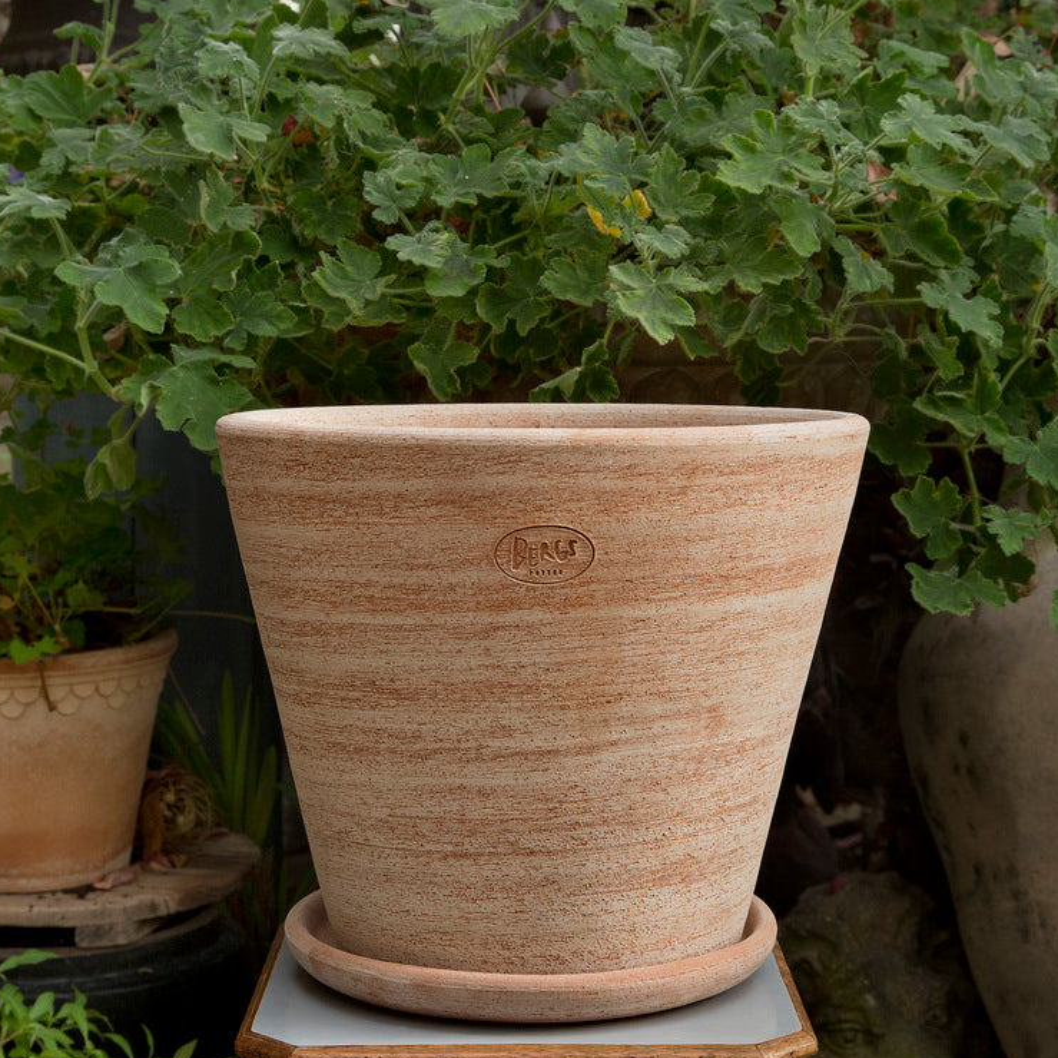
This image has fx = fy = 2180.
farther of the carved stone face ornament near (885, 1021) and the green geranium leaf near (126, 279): carved stone face ornament
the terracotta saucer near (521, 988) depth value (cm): 105.4
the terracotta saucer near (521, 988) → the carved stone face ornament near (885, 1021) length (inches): 28.4
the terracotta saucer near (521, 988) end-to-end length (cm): 22.6
